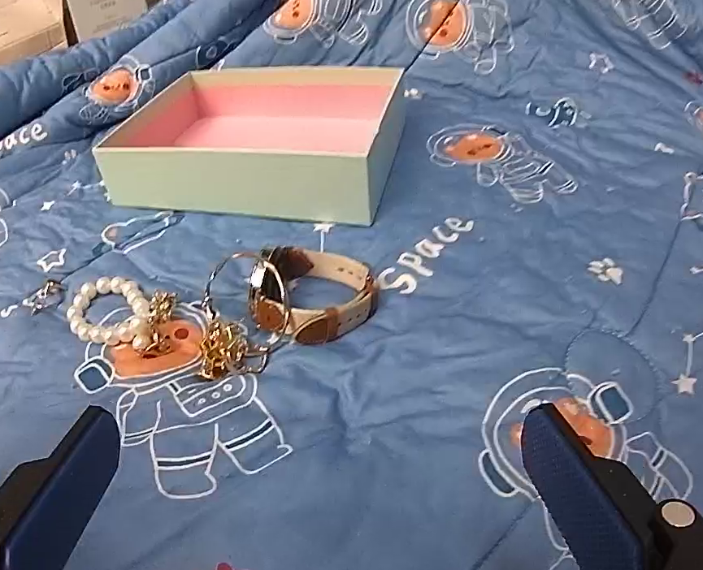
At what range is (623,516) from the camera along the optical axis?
67 mm

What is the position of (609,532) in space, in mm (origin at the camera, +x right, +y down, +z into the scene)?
(44, 42, 69)

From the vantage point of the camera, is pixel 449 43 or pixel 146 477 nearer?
pixel 146 477

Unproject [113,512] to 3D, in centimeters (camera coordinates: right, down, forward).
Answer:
(-9.0, 8.9, 16.3)

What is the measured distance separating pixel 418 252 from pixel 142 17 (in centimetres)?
43.5

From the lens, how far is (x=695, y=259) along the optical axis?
0.257 meters

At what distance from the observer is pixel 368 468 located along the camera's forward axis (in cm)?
18.6

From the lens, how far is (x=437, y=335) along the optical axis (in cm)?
23.4

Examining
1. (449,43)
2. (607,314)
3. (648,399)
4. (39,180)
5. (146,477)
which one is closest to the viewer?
(146,477)

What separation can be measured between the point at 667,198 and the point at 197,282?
1.031ft

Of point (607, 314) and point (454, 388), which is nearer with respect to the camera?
point (454, 388)

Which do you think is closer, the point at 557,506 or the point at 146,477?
the point at 557,506

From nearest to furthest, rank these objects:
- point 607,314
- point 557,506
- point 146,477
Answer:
point 557,506 → point 146,477 → point 607,314

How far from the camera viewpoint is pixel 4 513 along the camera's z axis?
0.061 metres

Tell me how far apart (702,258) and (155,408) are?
0.320 metres

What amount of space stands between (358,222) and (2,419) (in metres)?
0.229

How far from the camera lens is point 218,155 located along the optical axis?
0.948ft

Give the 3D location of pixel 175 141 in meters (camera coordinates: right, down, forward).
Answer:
(-0.154, -0.126, 0.409)

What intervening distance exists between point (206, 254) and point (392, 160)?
0.150 meters

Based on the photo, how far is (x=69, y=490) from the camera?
0.077 meters

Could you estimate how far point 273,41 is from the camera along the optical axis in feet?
1.449

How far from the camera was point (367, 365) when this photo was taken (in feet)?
0.734

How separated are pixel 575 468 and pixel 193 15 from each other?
0.501 meters
